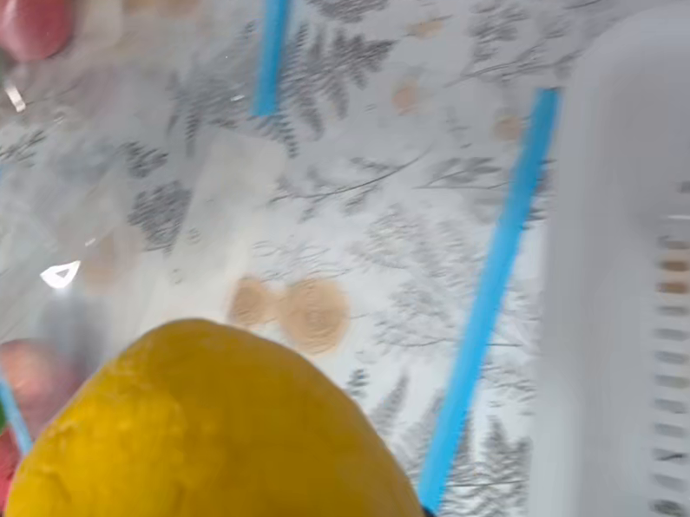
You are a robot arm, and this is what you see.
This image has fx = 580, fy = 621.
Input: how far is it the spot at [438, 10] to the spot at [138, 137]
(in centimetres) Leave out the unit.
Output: 21.2
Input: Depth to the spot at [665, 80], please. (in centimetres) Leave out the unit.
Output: 23.6
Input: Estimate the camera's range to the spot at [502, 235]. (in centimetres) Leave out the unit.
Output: 32.7
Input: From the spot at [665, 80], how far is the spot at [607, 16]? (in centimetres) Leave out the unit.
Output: 12.8
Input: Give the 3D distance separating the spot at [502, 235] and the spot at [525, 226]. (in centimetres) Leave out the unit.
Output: 1.1
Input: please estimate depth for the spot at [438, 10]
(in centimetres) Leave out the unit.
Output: 36.7
